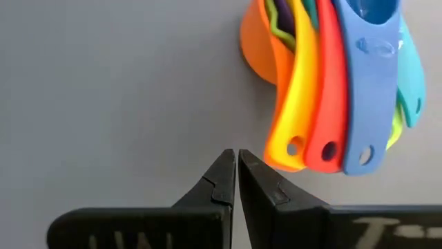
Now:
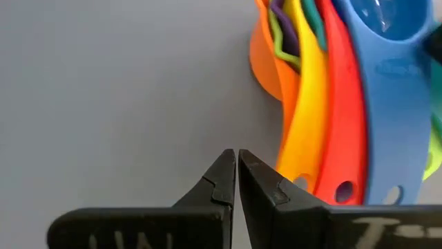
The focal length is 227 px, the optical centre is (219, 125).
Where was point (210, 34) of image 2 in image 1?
[210, 15]
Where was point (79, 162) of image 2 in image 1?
[77, 130]
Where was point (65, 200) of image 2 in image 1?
[61, 169]
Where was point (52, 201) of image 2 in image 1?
[47, 170]
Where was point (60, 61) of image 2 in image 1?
[56, 26]
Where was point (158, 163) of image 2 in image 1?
[159, 134]
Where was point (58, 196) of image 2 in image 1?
[53, 164]
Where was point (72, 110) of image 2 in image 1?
[70, 77]
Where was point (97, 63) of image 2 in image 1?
[97, 32]
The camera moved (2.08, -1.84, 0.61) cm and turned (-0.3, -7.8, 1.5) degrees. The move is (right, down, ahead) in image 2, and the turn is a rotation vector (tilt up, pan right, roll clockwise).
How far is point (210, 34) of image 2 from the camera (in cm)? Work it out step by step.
In image 1: (210, 15)
Lens distortion: small
With the camera's turn undone = (210, 15) rotated by (0.3, 7.8, -1.5) degrees = (238, 13)
Parallax in x = 238 − 210 = 28 px
Pixels from centre = 238 − 219 = 19 px
Depth = (focal length × move right − pixels from centre × move ahead) ÷ parallax = (227 × 2.08 − 19 × 0.61) ÷ 28 = (472.16 − 11.59) ÷ 28 = 460.57 ÷ 28 = 16.4 cm
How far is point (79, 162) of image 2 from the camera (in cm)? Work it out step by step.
In image 1: (77, 130)
Lens distortion: small
With the camera's turn undone = (77, 130) rotated by (0.3, 7.8, -1.5) degrees = (117, 132)
Parallax in x = 117 − 79 = 38 px
Pixels from centre = 117 − 219 = -102 px
Depth = (focal length × move right − pixels from centre × move ahead) ÷ parallax = (227 × 2.08 − (-102) × 0.61) ÷ 38 = (472.16 − (-62.22)) ÷ 38 = 534.38 ÷ 38 = 14.1 cm
